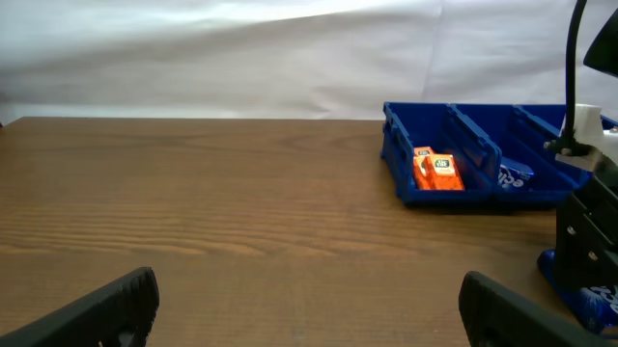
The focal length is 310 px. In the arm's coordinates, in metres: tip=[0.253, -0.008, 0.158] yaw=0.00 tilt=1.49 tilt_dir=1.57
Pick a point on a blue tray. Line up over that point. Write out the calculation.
Blue tray: at (393, 145)
Where the gripper would land: below the image
Gap right in the image ≈ 0.102 m
Gap up in the image ≈ 0.319 m
Image right, in the arm's axes = (cos(yaw), sin(yaw)) = (cos(0.00), sin(0.00)) = (1.000, 0.000)
Image up, in the arm's axes = (-sin(yaw), cos(yaw)) = (0.000, 1.000)
Move = gap right * image right + gap up * image up = 0.102 * (1.000, 0.000) + 0.319 * (0.000, 1.000) = (0.102, 0.319) m
Target = tip + move = (0.253, -0.008) + (0.102, 0.319) = (0.355, 0.311) m
Distance to move = sqrt(0.102^2 + 0.319^2) = 0.335 m
Lined up before the move (within 0.02 m)? 0.335 >= 0.02, so no
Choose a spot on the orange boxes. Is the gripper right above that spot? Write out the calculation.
Orange boxes: at (439, 173)
Where the gripper would land: below the image
Gap right in the image ≈ 0.153 m
Gap up in the image ≈ 0.275 m
Image right, in the arm's axes = (cos(yaw), sin(yaw)) = (cos(0.00), sin(0.00)) = (1.000, 0.000)
Image up, in the arm's axes = (-sin(yaw), cos(yaw)) = (0.000, 1.000)
Move = gap right * image right + gap up * image up = 0.153 * (1.000, 0.000) + 0.275 * (0.000, 1.000) = (0.153, 0.275) m
Target = tip + move = (0.253, -0.008) + (0.153, 0.275) = (0.406, 0.267) m
Distance to move = sqrt(0.153^2 + 0.275^2) = 0.315 m
Lined up (within 0.02 m)? 0.315 >= 0.02, so no
